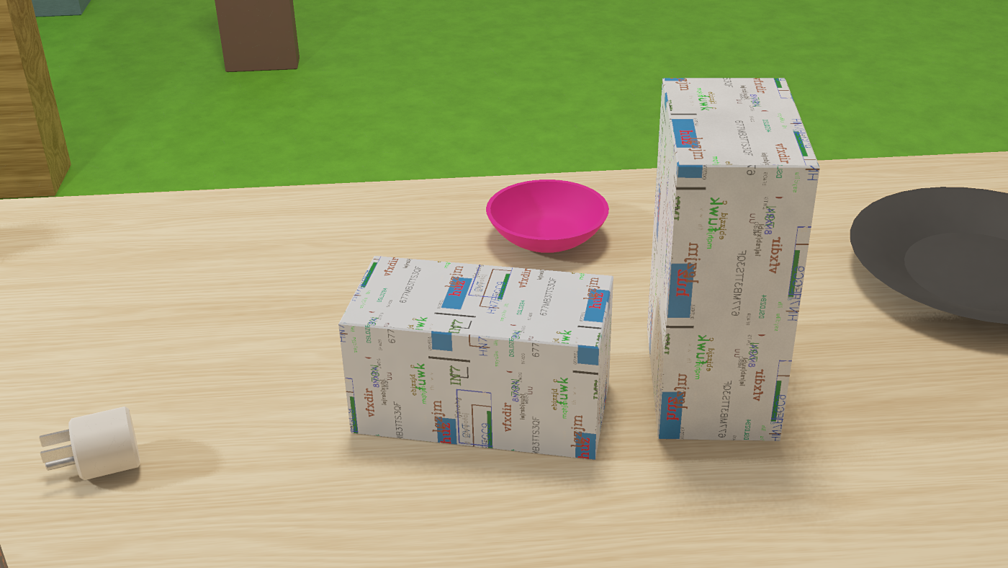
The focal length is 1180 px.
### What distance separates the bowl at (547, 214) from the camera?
804 millimetres.

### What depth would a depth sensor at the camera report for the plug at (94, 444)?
580 millimetres.

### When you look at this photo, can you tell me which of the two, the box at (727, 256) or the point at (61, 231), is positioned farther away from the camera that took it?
The point at (61, 231).

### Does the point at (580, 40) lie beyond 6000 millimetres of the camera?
Nope.

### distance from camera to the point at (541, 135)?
2826 millimetres.

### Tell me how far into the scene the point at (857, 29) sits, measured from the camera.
3375 millimetres.

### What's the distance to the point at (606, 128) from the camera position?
2853 millimetres.

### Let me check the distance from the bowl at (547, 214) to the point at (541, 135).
2046 millimetres.

